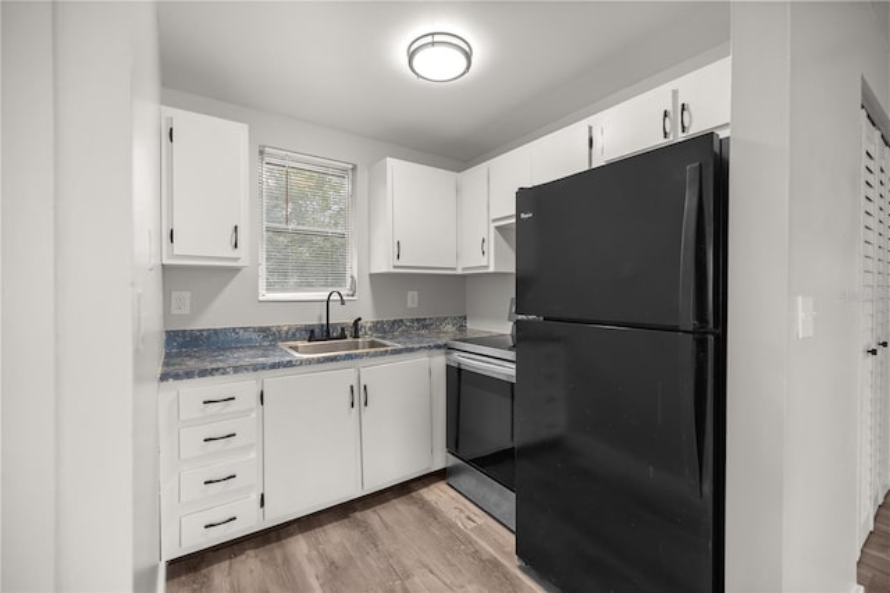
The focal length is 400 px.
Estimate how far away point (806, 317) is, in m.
1.074
